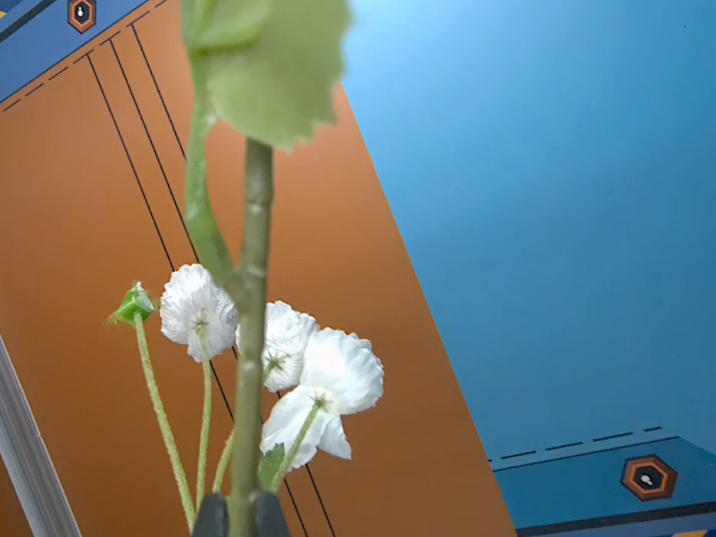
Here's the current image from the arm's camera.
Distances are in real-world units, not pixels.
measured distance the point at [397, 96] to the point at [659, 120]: 227 mm.
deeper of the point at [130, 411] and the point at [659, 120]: The point at [130, 411].
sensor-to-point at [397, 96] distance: 545 mm.
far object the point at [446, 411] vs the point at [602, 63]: The point at [446, 411].
